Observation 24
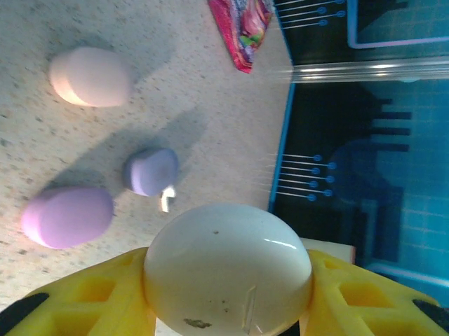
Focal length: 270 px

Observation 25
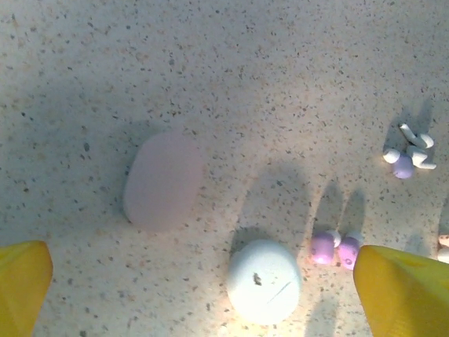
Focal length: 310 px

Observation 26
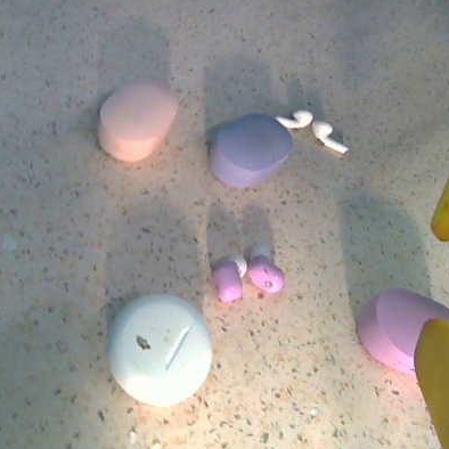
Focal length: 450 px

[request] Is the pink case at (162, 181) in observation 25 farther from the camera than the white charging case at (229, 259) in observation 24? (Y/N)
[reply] Y
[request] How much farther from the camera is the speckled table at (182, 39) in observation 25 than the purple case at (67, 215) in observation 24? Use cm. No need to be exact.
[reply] 5 cm
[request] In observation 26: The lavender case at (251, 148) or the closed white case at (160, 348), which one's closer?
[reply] the closed white case
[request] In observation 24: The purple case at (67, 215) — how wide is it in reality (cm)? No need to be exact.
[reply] 4 cm
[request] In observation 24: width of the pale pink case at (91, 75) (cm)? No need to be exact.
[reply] 4 cm
